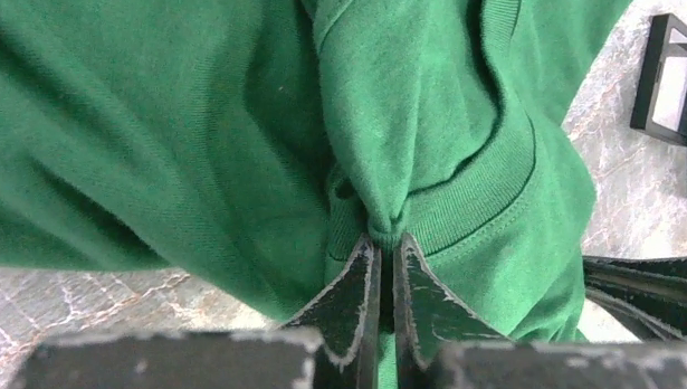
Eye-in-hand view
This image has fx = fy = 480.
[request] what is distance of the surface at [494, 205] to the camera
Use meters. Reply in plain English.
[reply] I'd say 0.152 m.
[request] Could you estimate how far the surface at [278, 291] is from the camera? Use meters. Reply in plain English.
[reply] Around 0.148 m.
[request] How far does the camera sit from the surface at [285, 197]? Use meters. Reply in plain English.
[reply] 0.145 m, roughly.
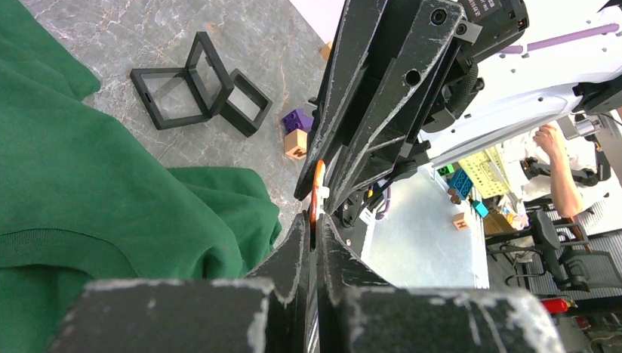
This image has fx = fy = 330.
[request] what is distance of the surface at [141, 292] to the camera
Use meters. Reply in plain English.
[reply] I'd say 0.033 m.
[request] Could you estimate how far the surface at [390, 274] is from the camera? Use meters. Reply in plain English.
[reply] Around 0.547 m.
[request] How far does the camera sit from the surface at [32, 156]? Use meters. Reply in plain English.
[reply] 0.244 m, roughly.
